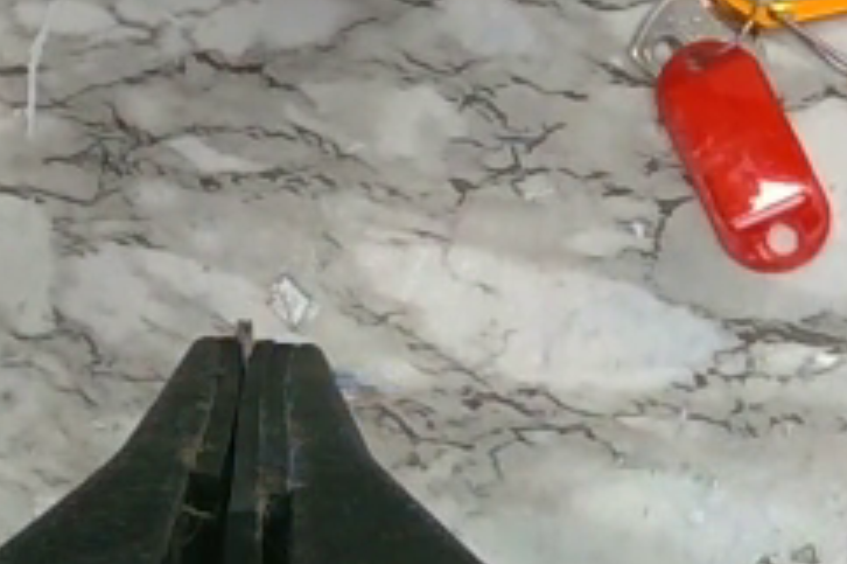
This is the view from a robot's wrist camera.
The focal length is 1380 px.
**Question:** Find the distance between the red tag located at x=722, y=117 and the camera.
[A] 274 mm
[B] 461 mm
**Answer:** A

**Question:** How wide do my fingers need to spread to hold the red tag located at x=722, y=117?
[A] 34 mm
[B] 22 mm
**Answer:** B

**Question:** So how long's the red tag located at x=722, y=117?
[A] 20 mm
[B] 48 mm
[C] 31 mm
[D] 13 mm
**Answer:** B

